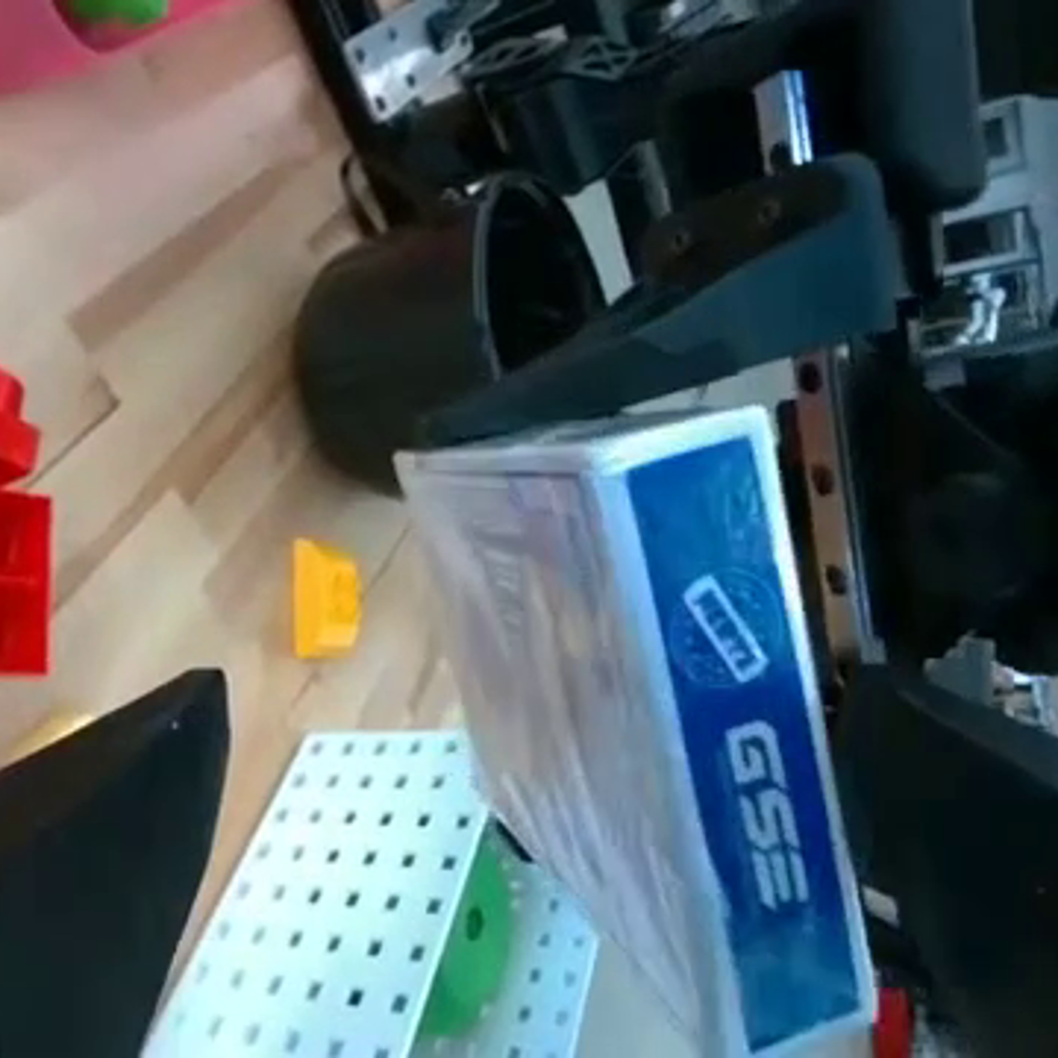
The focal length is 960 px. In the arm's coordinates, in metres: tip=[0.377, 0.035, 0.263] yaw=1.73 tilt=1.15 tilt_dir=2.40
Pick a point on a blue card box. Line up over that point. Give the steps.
Blue card box: pixel (686, 706)
Going straight down, the gripper lands at: (545, 703)
Error right in the image ≈ -0.008 m (as if seen from straight overhead; perspective puts the point's pixel right of the landing spot)
Error up in the image ≈ -0.002 m
Image right, in the arm's axes = (cos(yaw), sin(yaw)) = (cos(1.73), sin(1.73)) = (-0.159, 0.987)
Image up, in the arm's axes = (-sin(yaw), cos(yaw)) = (-0.987, -0.159)
Move = error right * image right + error up * image up = -0.008 * (-0.159, 0.987) + (-0.002) * (-0.987, -0.159) = (0.003, -0.008) m
New position = tip + move = (0.377, 0.035) + (0.003, -0.008) = (0.380, 0.027) m
Length of the move = sqrt(0.003^2 + (-0.008)^2) = 0.009 m
Lined up before the move (within 0.02 m)? 0.009 < 0.02, so yes
